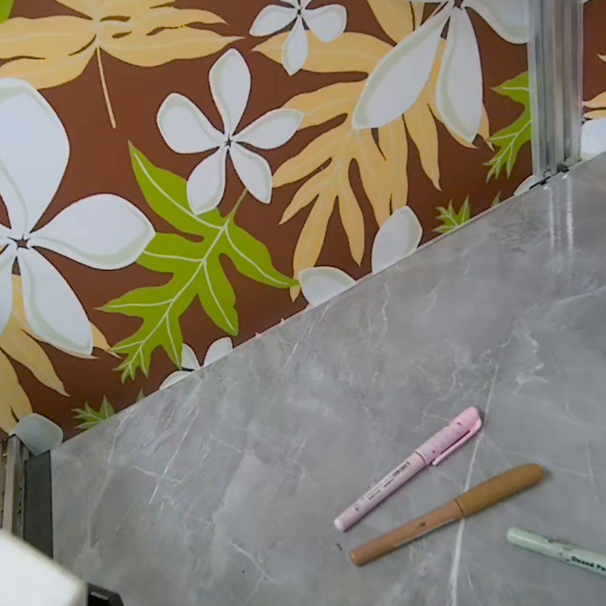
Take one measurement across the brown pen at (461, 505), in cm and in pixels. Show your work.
Real span ~ 14.0 cm
Edge pixels: (350, 560), (541, 467)
Apparent span = sqrt((541 - 350)**2 + (560 - 467)**2) = 212 px
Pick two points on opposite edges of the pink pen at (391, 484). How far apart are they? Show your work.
Real span ~ 13.7 cm
Edge pixels: (336, 528), (480, 414)
Apparent span = sqrt((480 - 336)**2 + (528 - 414)**2) = 184 px
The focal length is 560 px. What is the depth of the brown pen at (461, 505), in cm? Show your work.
Distance = focal length * real span / apparent span = 560 * 14.0 / 212 = 37.0 cm
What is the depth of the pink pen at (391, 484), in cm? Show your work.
Distance = focal length * real span / apparent span = 560 * 13.7 / 184 = 41.7 cm
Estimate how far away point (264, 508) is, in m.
0.454
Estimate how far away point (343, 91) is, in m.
0.590
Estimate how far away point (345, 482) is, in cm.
44.4
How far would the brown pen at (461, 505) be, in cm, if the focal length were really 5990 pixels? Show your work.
Distance = focal length * real span / apparent span = 5990 * 14.0 / 212 = 395.6 cm
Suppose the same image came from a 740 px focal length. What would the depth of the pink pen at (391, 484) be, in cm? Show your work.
Distance = focal length * real span / apparent span = 740 * 13.7 / 184 = 55.1 cm
